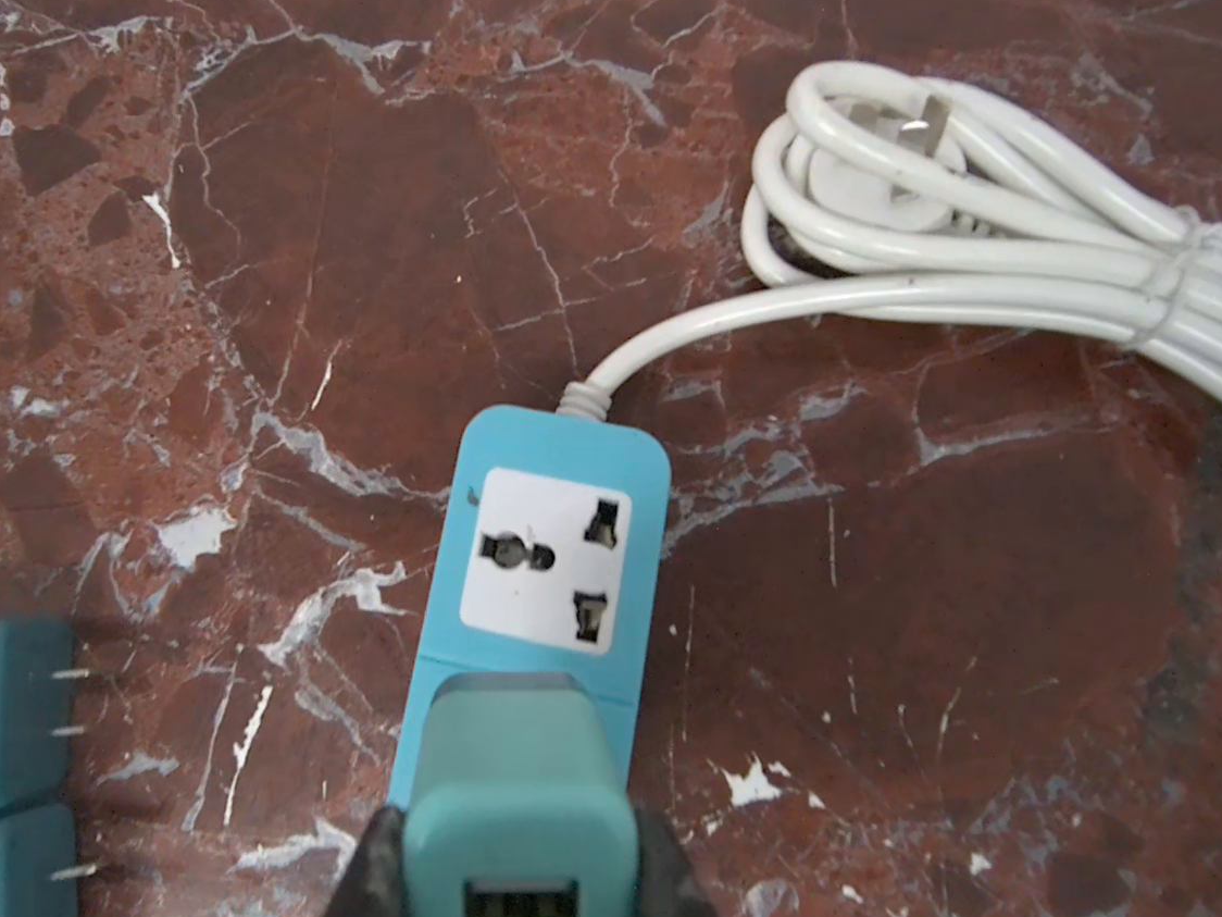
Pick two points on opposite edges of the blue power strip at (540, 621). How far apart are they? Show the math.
Real size ≈ 4.9 cm
Edges: (428, 601), (647, 641)
Apparent size = √((647 − 428)² + (641 − 601)²) = 223 px
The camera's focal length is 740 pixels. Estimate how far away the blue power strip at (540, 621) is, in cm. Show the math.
Distance from the camera = focal length × real size / apparent size = 740 × 4.9 / 223 = 16.3 cm
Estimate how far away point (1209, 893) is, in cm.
16.4
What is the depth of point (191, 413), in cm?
21.4
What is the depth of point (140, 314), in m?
0.223
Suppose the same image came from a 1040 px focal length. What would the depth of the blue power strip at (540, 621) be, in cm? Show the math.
Distance from the camera = focal length × real size / apparent size = 1040 × 4.9 / 223 = 22.9 cm
